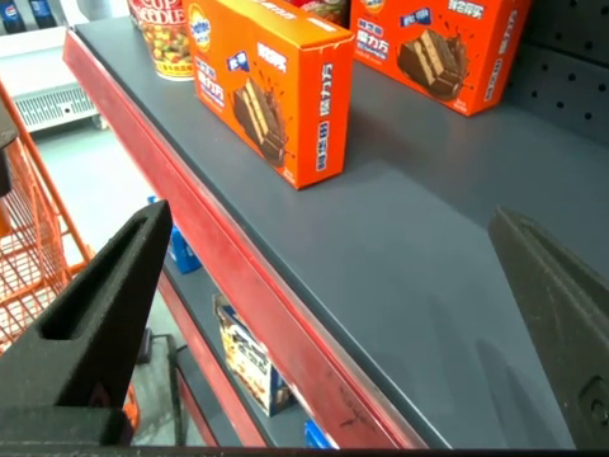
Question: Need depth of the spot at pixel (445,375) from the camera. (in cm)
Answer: ~20 centimeters

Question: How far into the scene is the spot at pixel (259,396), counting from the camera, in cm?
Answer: ~57 centimeters

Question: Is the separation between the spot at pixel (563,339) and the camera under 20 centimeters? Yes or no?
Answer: yes

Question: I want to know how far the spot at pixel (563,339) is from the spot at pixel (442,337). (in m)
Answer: ~0.13 meters

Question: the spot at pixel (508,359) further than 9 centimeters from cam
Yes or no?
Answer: yes

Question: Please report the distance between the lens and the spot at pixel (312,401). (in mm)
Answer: ~242 millimeters

